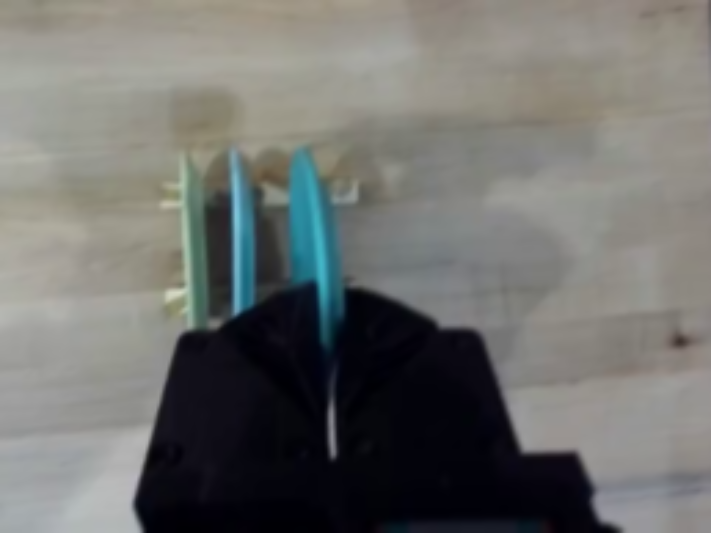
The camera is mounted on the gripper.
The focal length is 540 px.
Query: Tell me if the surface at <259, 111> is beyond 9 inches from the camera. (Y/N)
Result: Y
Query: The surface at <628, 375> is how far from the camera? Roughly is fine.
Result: around 16 inches
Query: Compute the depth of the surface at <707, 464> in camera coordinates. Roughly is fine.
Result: around 16 inches
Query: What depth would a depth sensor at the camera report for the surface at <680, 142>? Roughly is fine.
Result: around 15 inches
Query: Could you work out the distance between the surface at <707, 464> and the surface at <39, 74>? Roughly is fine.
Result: around 21 inches
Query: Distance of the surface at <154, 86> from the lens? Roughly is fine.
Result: around 14 inches
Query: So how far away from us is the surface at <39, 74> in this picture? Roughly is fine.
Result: around 13 inches
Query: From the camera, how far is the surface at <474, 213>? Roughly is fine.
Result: around 15 inches
